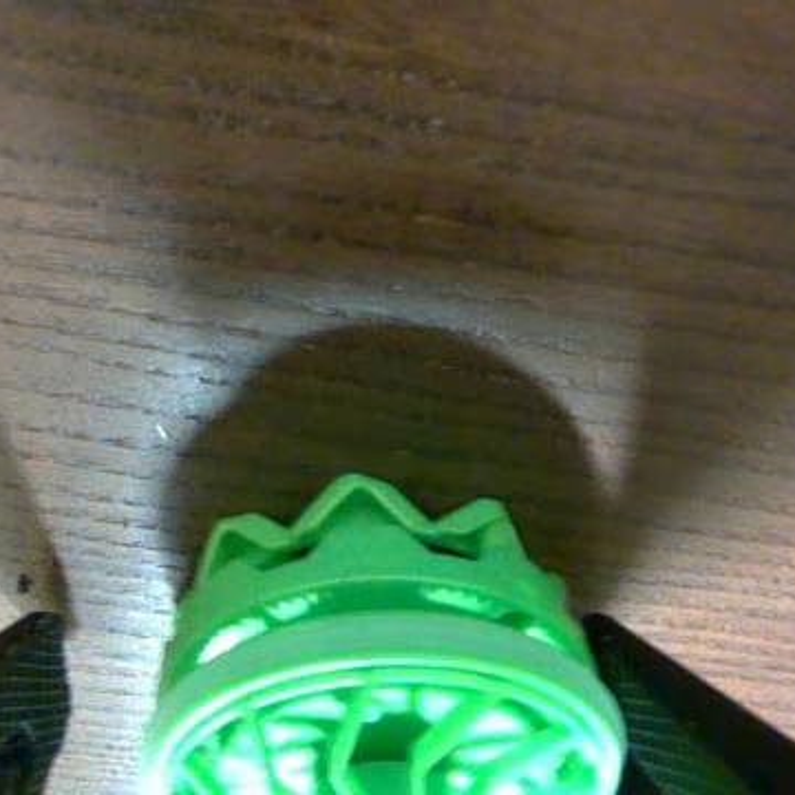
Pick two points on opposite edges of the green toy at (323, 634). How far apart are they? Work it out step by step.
Actual size ≈ 4.1 cm
Endpoints: (175, 634), (581, 634)
Size in the image = 581 - 175 = 406 px
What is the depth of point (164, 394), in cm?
7.5
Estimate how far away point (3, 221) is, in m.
0.06
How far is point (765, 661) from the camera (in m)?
0.10
